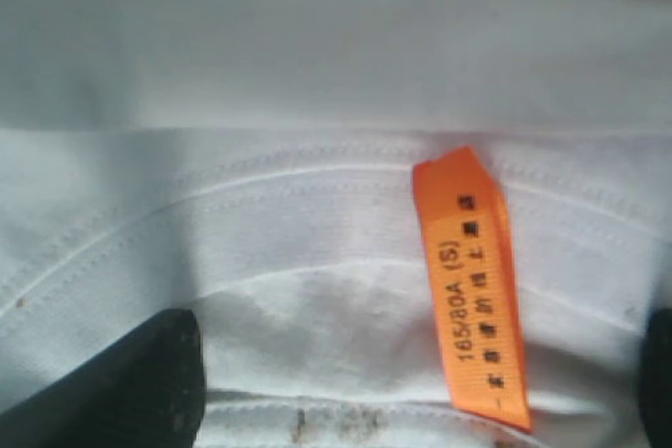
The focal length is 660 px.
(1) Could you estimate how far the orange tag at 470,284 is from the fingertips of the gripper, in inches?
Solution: about 0.9 inches
